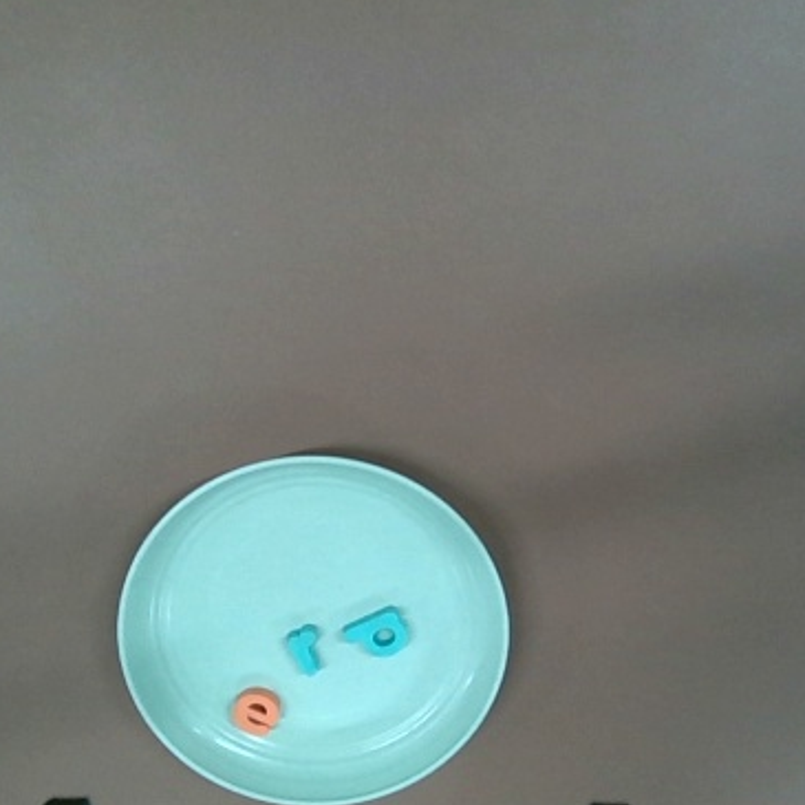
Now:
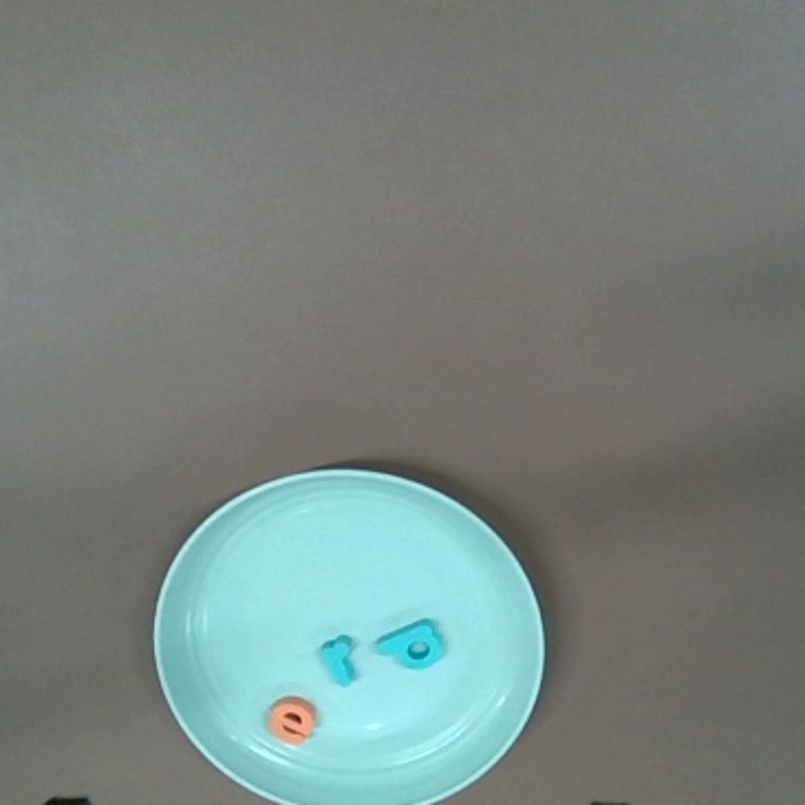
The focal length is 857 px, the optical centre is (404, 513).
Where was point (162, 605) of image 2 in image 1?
[125, 597]
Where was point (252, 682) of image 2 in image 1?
[217, 674]
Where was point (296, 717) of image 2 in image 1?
[261, 708]
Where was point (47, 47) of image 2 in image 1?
[9, 26]
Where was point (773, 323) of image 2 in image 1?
[726, 313]
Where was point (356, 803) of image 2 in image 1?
[322, 794]
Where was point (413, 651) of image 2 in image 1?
[379, 638]
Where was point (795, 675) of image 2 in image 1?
[747, 655]
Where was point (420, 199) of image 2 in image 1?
[387, 188]
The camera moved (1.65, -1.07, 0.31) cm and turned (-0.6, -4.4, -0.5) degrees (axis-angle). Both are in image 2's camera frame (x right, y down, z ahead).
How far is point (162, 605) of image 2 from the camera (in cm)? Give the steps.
Same point in image 1: (125, 597)
Lens distortion: small
Corrected for the turn = (125, 597) rotated by (0.6, 4.4, 0.5) degrees = (196, 584)
Disparity in x = 196 − 162 = 34 px
Pixels from centre = 196 − 404 = -208 px
Depth = (focal length × move right − pixels from centre × move ahead) ÷ disparity = (857 × 1.65 − (-208) × 0.31) ÷ 34 = (1414.05 − (-64.48)) ÷ 34 = 1478.53 ÷ 34 = 43.5 cm
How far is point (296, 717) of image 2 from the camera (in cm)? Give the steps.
Same point in image 1: (261, 708)
Lens distortion: small
Corrected for the turn = (261, 708) rotated by (0.6, 4.4, 0.5) degrees = (327, 696)
Disparity in x = 327 − 296 = 31 px
Pixels from centre = 327 − 404 = -77 px
Depth = (focal length × move right − pixels from centre × move ahead) ÷ disparity = (857 × 1.65 − (-77) × 0.31) ÷ 31 = (1414.05 − (-23.87)) ÷ 31 = 1437.92 ÷ 31 = 46.4 cm
